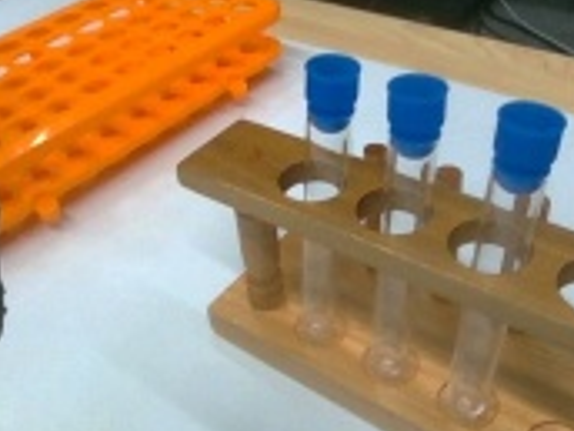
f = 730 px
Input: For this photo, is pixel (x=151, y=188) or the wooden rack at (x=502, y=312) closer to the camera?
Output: the wooden rack at (x=502, y=312)
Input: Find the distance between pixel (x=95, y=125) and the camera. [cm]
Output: roughly 35.8 centimetres
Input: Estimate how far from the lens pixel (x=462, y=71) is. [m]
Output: roughly 0.480 metres
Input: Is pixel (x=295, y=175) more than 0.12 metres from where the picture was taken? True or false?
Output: true
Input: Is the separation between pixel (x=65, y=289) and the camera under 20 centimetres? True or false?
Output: false
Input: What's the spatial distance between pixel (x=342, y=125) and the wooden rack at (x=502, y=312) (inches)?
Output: roughly 2.7 inches
